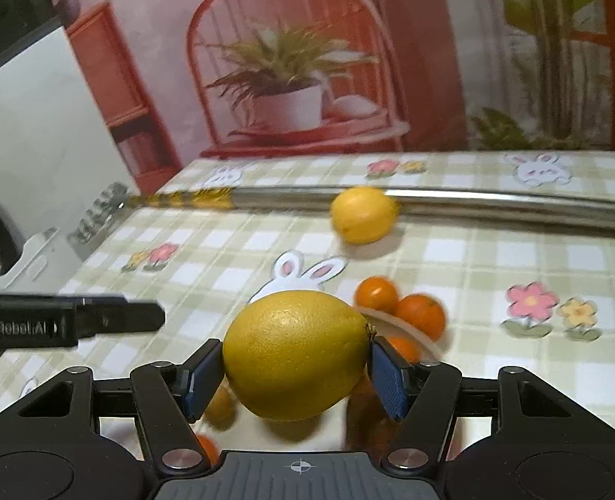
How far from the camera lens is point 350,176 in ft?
1.74

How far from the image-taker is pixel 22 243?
1.37 m

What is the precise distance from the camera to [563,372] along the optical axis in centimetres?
22.1

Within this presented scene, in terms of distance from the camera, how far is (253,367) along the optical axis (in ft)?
0.37

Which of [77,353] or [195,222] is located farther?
[195,222]

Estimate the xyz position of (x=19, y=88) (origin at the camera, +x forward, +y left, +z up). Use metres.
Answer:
(1.125, 1.149, 0.654)

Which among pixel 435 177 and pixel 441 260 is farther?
pixel 435 177

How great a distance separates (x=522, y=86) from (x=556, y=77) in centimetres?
7.2

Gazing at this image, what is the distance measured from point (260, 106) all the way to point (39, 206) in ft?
3.95

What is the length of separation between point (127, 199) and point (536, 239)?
2.234 feet

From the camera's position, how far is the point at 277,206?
0.50 meters

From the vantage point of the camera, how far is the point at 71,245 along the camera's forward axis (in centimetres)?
126.5

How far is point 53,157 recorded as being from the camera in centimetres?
129.5

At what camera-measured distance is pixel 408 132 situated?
738 mm

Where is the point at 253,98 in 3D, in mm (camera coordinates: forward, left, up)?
(794, 117, 332)

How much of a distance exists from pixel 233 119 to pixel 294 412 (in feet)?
2.71

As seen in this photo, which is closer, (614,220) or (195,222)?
(614,220)
